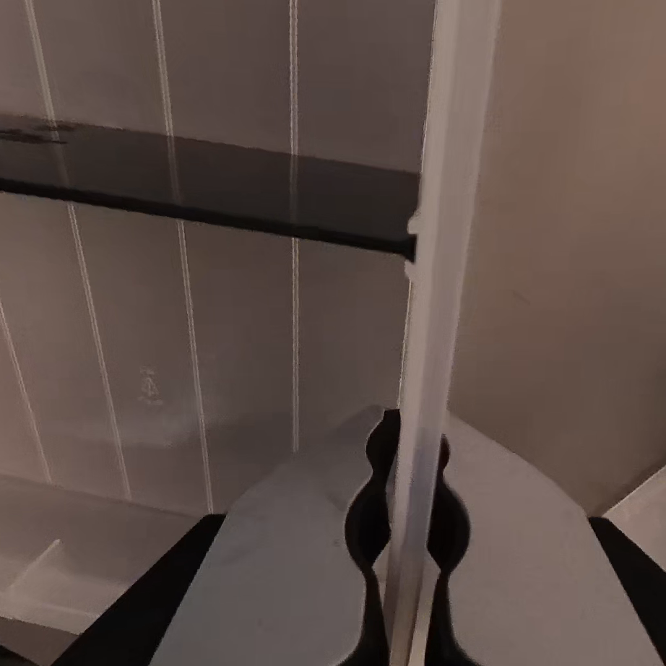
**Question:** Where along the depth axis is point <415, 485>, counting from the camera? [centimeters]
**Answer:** 9.2 centimeters.

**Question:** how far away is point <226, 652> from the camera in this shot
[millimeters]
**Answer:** 68 millimeters.

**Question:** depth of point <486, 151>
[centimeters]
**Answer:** 15.4 centimeters.

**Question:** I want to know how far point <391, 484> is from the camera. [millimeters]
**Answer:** 118 millimeters.

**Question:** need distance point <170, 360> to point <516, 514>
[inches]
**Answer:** 5.6 inches.

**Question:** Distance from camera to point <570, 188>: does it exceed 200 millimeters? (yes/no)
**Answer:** No.

